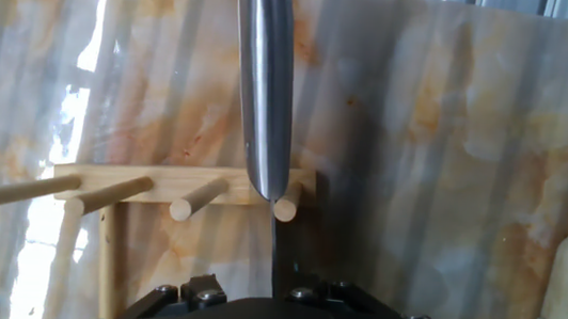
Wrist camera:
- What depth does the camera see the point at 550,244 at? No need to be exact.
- 284 mm
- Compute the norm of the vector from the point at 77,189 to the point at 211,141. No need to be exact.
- 83 mm
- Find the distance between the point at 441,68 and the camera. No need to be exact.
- 282 mm
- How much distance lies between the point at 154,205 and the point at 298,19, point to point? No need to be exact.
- 142 mm
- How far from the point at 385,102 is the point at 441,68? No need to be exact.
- 37 mm
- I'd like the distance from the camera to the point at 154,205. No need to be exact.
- 295 mm
